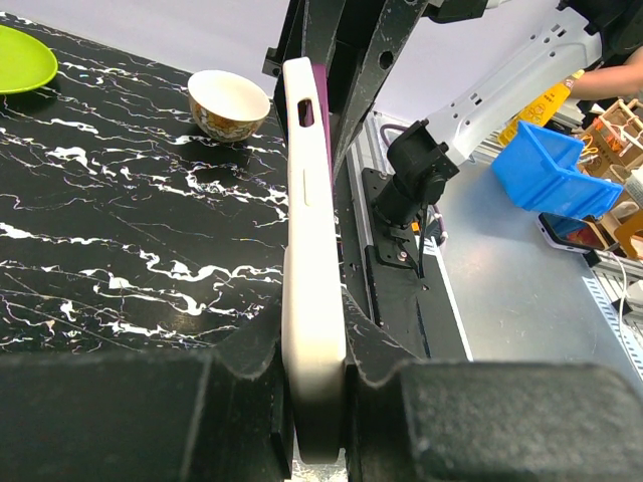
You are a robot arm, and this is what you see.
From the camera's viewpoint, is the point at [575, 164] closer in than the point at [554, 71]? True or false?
False
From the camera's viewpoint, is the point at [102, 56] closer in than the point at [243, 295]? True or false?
False
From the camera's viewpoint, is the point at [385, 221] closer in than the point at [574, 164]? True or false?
True
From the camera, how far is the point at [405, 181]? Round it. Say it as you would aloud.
Fifty-two centimetres
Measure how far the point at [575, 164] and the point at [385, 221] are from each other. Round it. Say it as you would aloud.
Sixty-three centimetres
